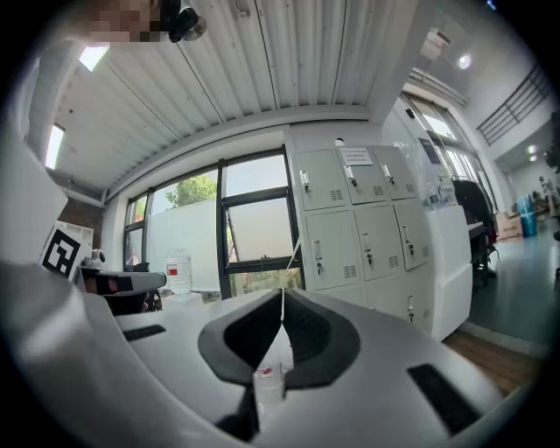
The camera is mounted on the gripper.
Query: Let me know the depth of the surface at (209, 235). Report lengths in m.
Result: 1.62
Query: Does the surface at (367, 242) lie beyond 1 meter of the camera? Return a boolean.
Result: false
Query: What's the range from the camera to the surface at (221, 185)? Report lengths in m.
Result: 1.63
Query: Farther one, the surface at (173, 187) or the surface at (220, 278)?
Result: surface at (173, 187)
